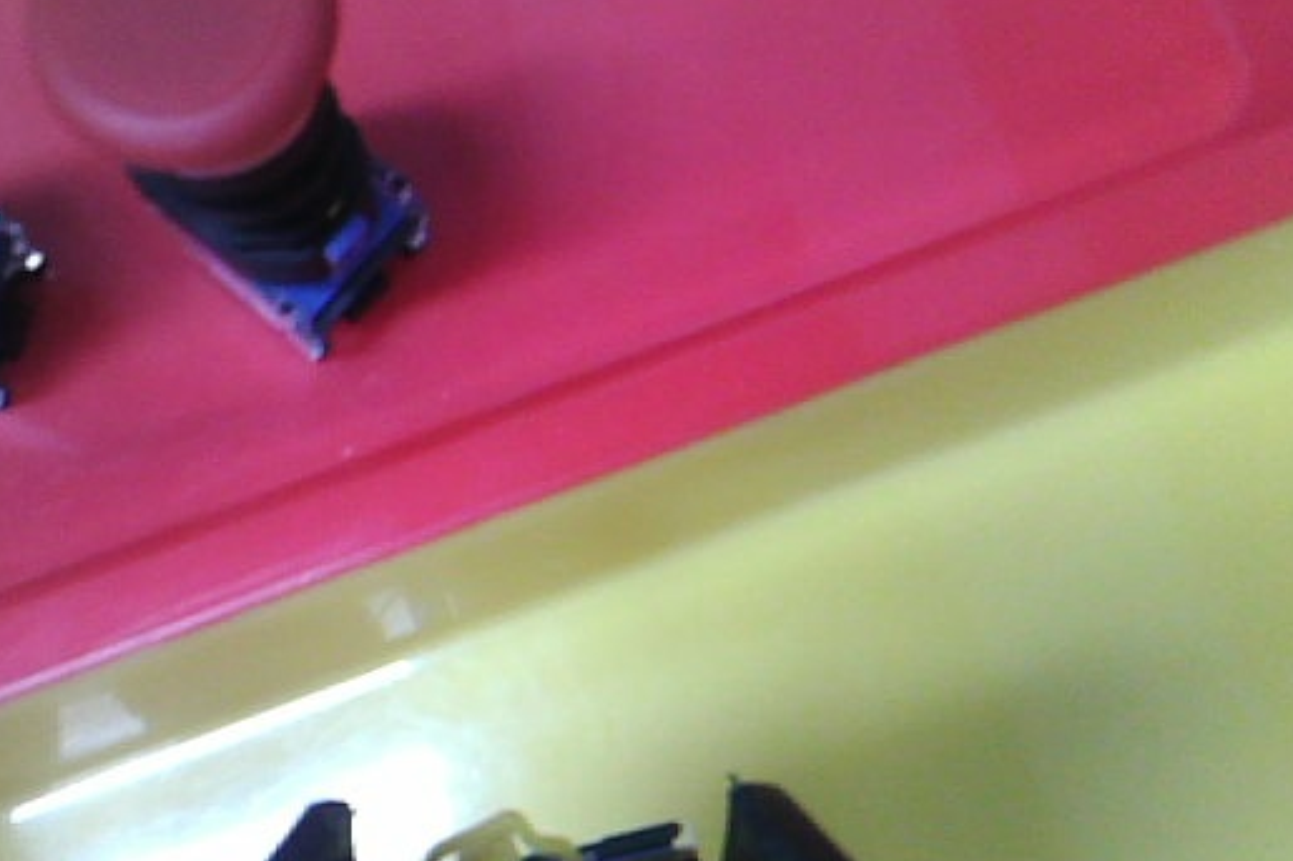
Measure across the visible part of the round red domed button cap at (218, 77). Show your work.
Actual span ≈ 3.4 cm
Edge pixels: (41, 77), (325, 77)
Span in pixels = 325 - 41 = 284 px
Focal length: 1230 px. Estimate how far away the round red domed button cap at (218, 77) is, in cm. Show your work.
Depth = focal length · actual span / span in pixels = 1230 · 3.4 / 284 = 14.7 cm
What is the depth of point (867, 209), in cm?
22.2
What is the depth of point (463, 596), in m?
0.21
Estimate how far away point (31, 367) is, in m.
0.23
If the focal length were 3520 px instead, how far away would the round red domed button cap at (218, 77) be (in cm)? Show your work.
Depth = focal length · actual span / span in pixels = 3520 · 3.4 / 284 = 42.1 cm
